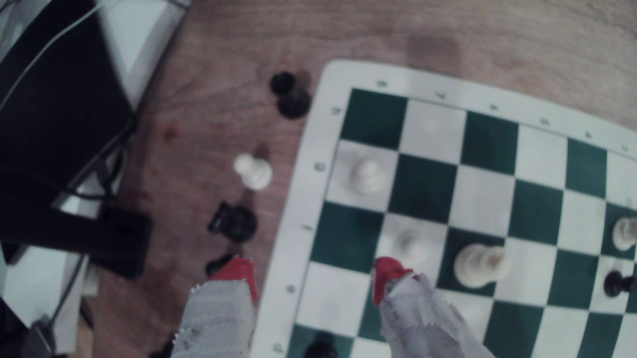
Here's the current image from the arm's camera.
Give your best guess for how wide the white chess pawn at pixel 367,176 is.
2.0 cm
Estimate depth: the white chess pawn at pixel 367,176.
23.6 cm
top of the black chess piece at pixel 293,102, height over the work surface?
3.2 cm
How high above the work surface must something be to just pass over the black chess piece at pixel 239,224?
3.7 cm
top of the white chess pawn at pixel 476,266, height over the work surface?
6.0 cm
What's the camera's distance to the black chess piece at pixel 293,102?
24.4 cm
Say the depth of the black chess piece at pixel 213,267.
21.2 cm
